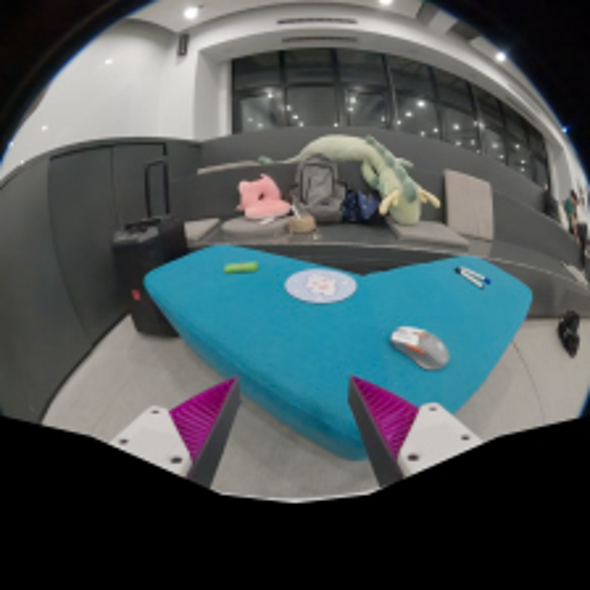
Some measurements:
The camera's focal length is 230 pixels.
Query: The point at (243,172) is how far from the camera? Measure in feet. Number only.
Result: 4.6
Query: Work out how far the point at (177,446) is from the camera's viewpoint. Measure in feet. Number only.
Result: 0.2
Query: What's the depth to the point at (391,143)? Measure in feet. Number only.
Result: 5.2
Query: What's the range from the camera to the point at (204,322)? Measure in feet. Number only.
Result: 1.7
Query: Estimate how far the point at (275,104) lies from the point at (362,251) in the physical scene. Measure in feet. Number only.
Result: 8.8
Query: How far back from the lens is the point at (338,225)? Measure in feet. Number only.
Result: 4.5
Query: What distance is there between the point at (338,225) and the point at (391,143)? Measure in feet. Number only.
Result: 3.6
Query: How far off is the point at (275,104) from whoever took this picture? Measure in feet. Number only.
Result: 7.4
